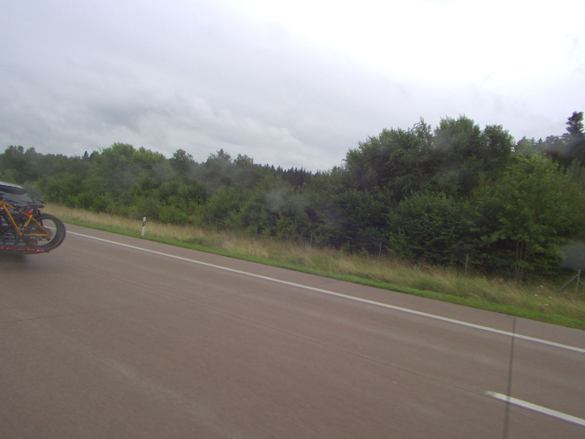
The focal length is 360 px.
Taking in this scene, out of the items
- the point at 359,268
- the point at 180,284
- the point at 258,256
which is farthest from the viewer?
the point at 359,268

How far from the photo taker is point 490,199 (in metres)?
21.4

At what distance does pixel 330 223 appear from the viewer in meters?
27.8

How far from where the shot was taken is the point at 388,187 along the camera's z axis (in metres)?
32.1

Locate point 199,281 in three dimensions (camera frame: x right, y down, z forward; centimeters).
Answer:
(-217, 141, 849)

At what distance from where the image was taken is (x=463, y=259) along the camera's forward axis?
23.5 metres

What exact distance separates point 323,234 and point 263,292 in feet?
71.6

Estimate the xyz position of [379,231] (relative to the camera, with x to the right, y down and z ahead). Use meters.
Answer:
(6.70, 0.87, 27.56)

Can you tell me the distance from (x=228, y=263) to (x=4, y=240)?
23.8 ft

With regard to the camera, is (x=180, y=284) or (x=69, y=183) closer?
(x=180, y=284)

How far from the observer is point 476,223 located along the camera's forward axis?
21.8 meters

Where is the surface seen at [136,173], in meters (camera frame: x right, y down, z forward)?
(-22.94, -6.45, 53.87)

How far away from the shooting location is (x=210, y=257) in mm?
13822

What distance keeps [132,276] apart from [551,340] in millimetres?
8741

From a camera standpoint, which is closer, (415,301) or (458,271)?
(415,301)

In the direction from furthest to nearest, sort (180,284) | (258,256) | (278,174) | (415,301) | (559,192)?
1. (278,174)
2. (559,192)
3. (258,256)
4. (415,301)
5. (180,284)

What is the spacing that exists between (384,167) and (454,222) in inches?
309

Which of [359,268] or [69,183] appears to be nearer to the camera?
[359,268]

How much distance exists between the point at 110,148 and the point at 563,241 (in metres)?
53.1

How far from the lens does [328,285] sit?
10350 mm

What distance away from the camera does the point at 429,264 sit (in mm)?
23755

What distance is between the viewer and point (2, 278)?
635 cm

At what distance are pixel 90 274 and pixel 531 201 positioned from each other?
73.5ft
